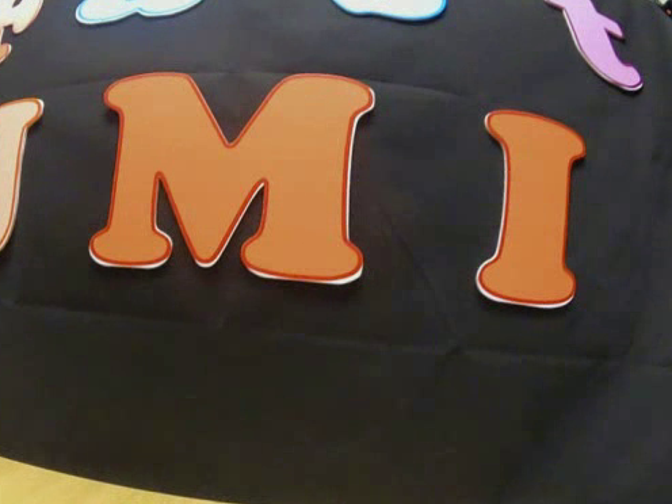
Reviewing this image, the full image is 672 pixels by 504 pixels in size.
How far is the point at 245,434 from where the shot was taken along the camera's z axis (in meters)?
0.548

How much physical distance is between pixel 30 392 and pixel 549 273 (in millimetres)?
822

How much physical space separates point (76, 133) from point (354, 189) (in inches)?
16.20

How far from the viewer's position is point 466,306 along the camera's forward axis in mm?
567

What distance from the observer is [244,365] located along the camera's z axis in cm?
55.2

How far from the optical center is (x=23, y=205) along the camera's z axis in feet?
1.760

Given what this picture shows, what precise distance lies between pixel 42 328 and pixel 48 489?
0.961 feet

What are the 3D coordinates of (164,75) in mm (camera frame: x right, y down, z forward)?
(-228, -307, 556)

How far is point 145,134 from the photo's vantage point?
21.50 inches

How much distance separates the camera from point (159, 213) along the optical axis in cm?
54.7

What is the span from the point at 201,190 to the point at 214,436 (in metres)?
0.393

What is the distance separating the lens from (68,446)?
529 millimetres

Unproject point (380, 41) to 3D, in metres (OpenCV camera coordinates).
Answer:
(0.085, -0.367, 0.593)

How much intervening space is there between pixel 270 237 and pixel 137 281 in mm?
195

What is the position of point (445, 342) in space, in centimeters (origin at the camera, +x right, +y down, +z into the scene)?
(15.1, 13.1, 56.6)

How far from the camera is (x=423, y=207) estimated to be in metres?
0.569

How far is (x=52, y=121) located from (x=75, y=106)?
0.045m

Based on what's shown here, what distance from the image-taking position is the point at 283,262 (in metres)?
0.553
